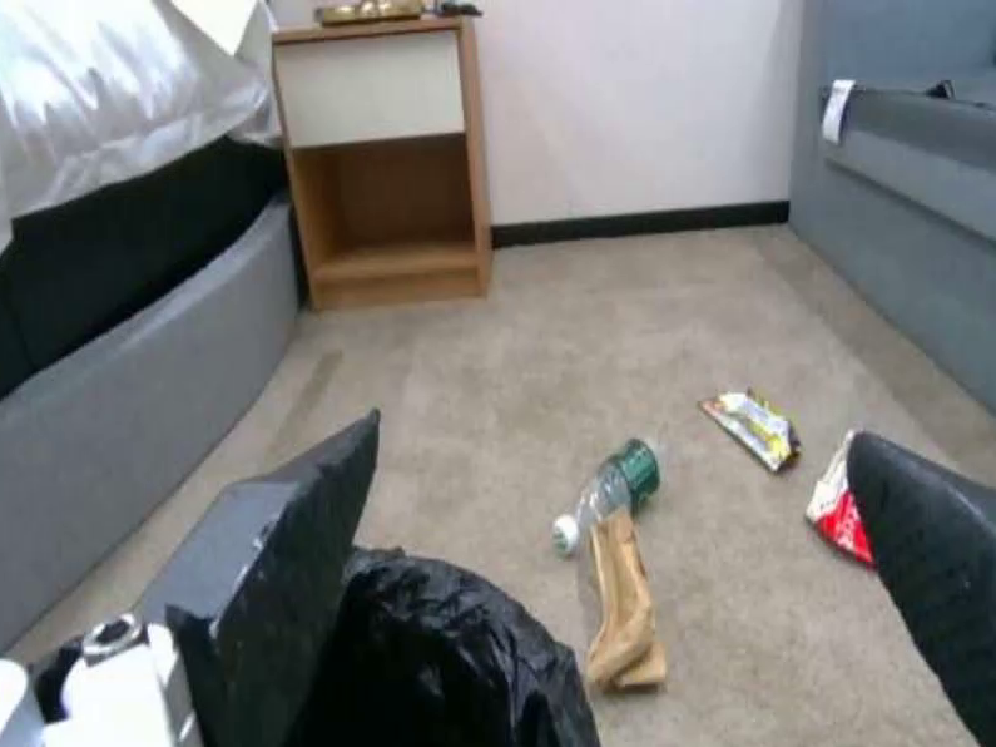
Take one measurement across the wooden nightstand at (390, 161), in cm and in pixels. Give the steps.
True size ≈ 41.7 cm
Edges: (288, 171), (483, 153)
Size in the image = √((483 - 288)² + (171 - 153)²) = 196 px
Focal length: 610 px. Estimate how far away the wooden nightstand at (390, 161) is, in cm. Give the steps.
Depth = focal length · true size / size in the image = 610 · 41.7 / 196 = 129.8 cm
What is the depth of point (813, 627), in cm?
64.2
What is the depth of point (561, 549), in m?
0.742
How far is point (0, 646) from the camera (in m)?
0.651
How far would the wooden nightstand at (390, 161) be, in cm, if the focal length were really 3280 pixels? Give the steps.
Depth = focal length · true size / size in the image = 3280 · 41.7 / 196 = 697.8 cm
